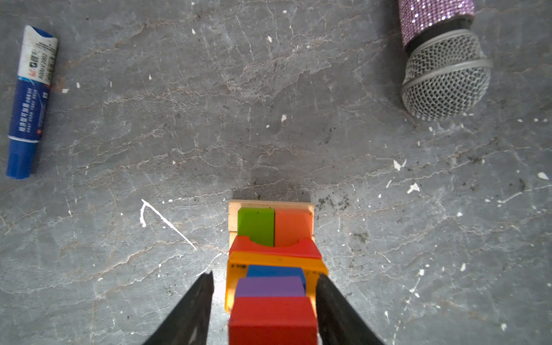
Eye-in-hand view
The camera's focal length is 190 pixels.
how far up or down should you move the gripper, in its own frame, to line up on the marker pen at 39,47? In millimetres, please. up by 104 millimetres
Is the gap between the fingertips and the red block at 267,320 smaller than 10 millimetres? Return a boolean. false
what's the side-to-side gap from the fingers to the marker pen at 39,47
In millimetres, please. left by 200 millimetres
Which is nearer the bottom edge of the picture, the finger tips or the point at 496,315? the point at 496,315
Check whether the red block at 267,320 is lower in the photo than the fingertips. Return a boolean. true
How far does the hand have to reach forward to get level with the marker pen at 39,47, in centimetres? 14.3 centimetres
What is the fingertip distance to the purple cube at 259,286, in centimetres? 0.7 centimetres
